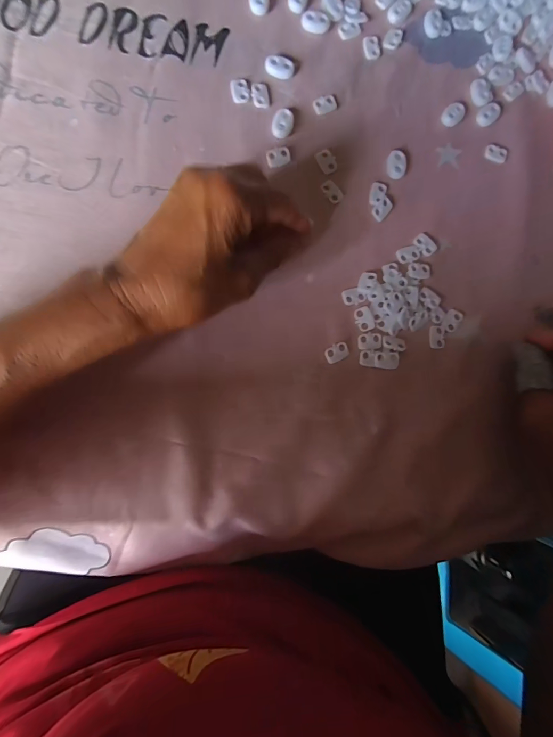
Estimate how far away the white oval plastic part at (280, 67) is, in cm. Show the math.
Edges: (264, 67), (295, 67)
Actual span ≈ 2.4 cm
Span in pixels = 295 - 264 = 31 px
Focal length ≈ 360 px
Depth = focal length · actual span / span in pixels = 360 · 2.4 / 31 = 27.9 cm
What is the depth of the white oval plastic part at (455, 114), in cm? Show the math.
Edges: (443, 125), (464, 104)
Actual span ≈ 2.5 cm
Span in pixels = √((464 - 443)² + (125 - 104)²) = 30 px
Depth = focal length · actual span / span in pixels = 360 · 2.5 / 30 = 30.0 cm
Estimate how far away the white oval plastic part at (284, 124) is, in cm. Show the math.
Edges: (282, 108), (282, 139)
Actual span ≈ 2.4 cm
Span in pixels = 139 - 108 = 31 px
Depth = focal length · actual span / span in pixels = 360 · 2.4 / 31 = 27.9 cm
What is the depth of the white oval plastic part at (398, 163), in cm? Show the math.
Edges: (396, 149), (396, 180)
Actual span ≈ 2.5 cm
Span in pixels = 180 - 149 = 31 px
Depth = focal length · actual span / span in pixels = 360 · 2.5 / 31 = 29.0 cm
